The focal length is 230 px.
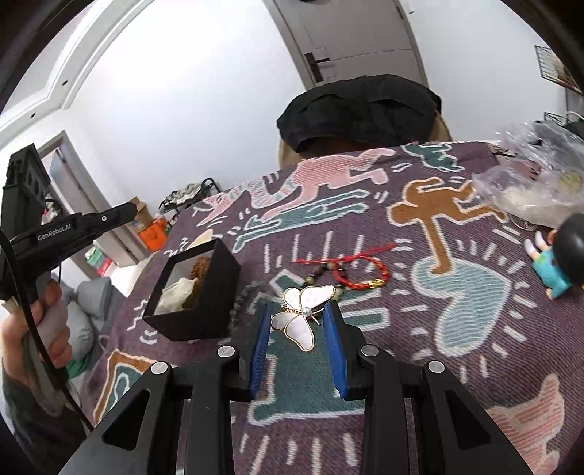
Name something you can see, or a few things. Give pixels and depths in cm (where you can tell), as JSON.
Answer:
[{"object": "matt black box", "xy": [215, 292], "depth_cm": 24.4}, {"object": "purple patterned woven blanket", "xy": [456, 329], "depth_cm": 15.0}, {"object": "black-haired toy figurine", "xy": [558, 263]}, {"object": "glossy pearly brooch", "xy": [303, 314], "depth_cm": 12.2}, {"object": "crumpled clear plastic bag", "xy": [540, 190]}]

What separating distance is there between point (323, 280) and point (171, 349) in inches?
8.84

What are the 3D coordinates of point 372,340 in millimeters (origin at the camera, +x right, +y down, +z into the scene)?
(68, 78, 179)

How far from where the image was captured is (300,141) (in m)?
0.55

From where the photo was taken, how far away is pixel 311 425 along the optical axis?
5.56 inches

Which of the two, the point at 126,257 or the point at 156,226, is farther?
the point at 126,257

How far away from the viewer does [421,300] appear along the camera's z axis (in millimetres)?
185

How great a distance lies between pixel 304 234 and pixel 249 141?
5.127 feet

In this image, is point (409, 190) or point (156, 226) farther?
point (156, 226)

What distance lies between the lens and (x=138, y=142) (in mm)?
1561

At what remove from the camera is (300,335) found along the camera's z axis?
0.387 feet

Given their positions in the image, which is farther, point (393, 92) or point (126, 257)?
point (126, 257)

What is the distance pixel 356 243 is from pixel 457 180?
0.21 m

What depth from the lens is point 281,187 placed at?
45.6cm

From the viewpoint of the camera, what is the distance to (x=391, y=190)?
12.60 inches

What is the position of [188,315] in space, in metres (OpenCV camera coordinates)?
(-0.113, 0.068, 0.212)

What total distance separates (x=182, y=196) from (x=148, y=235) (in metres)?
0.95

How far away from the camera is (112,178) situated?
1.84 metres
